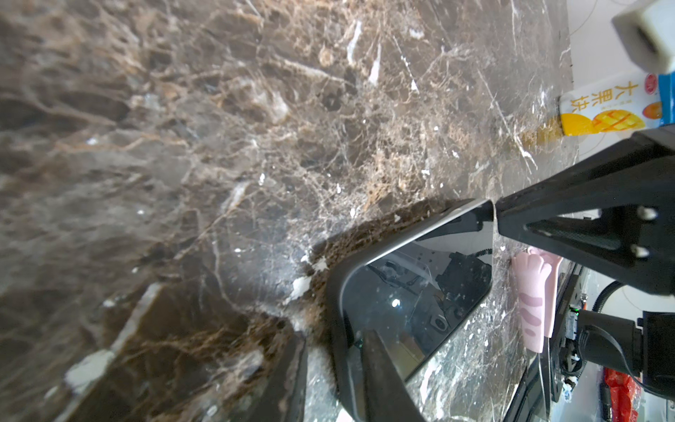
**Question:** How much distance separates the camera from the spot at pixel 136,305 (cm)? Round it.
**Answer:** 7 cm

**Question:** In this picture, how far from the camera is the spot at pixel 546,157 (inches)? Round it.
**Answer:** 13 in

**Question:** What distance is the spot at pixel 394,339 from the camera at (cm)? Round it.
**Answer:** 12 cm

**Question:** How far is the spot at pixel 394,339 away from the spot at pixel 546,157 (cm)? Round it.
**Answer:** 35 cm

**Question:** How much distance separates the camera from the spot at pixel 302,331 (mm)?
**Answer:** 100 mm

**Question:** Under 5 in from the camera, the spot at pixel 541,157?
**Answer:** no

